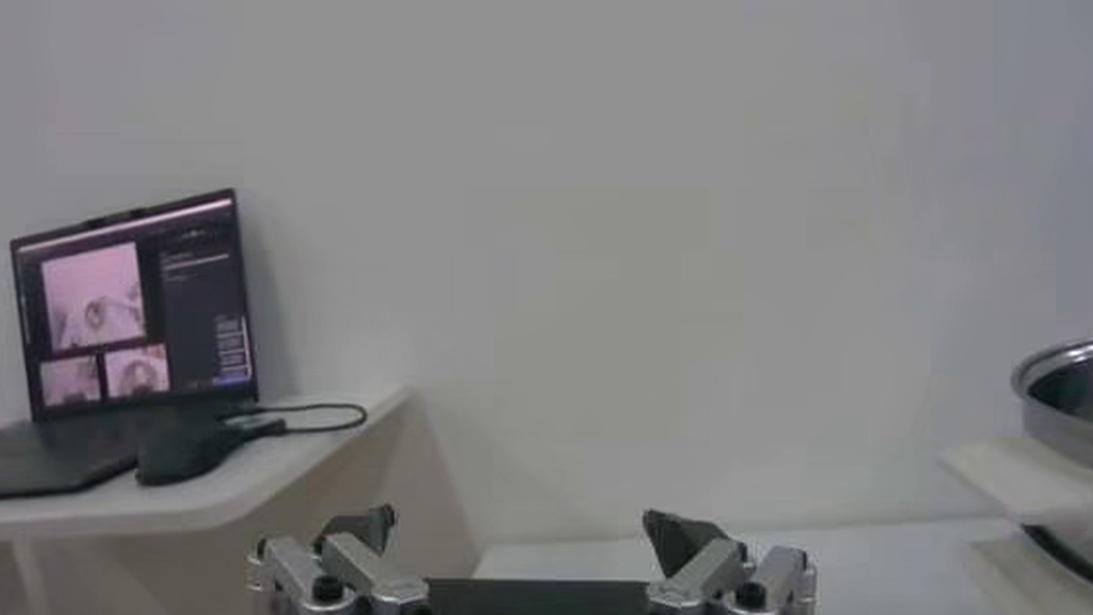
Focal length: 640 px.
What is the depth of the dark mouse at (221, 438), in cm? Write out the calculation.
Physical span ≈ 13.3 cm
Edges: (139, 466), (280, 419)
Span in the image = √((280 − 139)² + (466 − 419)²) = 149 px
Depth = focal length × physical span ÷ span in the image = 640 × 13.3 ÷ 149 = 57.1 cm
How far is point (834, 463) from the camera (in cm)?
64.9
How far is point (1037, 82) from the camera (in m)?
0.564
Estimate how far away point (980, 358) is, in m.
0.604
